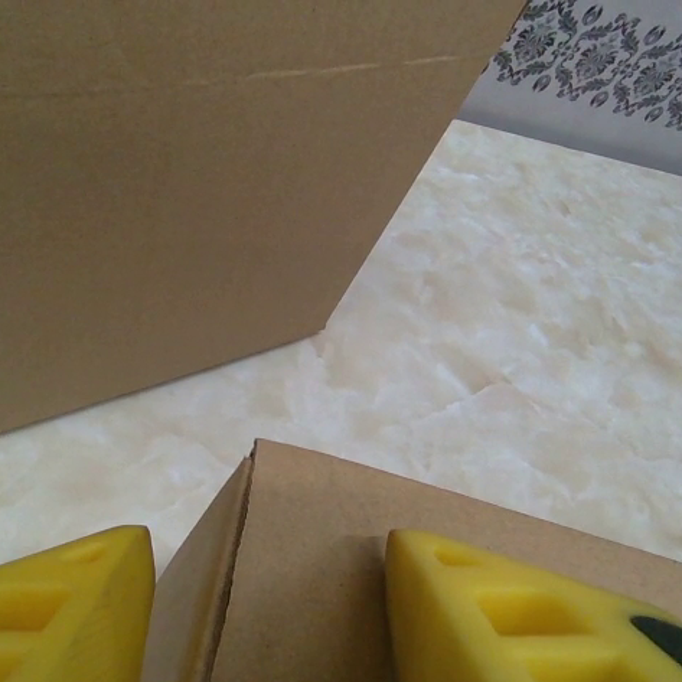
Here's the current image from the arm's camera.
The brown cardboard box @ 270,597 lies roughly 0.8 centimeters from the fingertips.
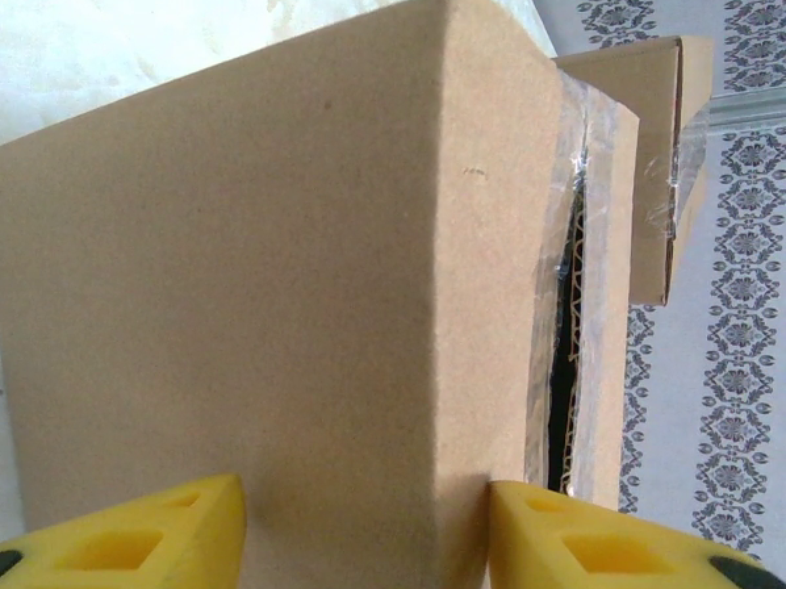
The box @ 659,78 lies roughly 25.0 centimeters from the fingertips.
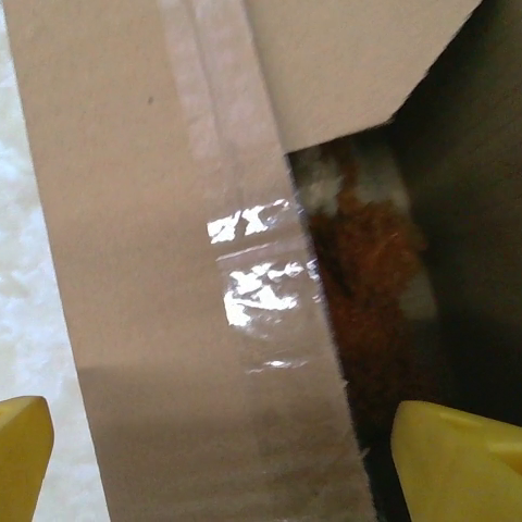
The box @ 211,383 lies roughly 1.2 centimeters from the fingertips.
